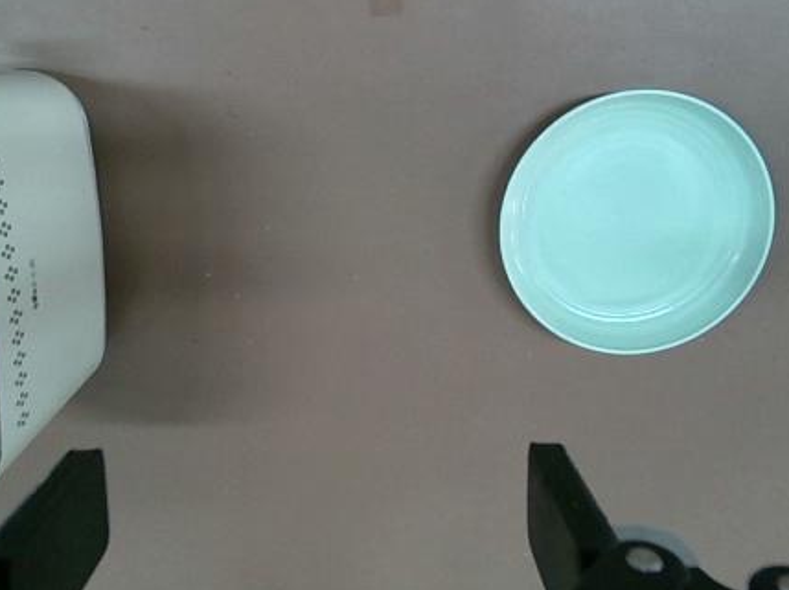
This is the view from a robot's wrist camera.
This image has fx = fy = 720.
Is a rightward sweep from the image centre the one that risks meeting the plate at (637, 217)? Yes.
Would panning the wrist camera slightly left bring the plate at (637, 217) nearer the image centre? No.
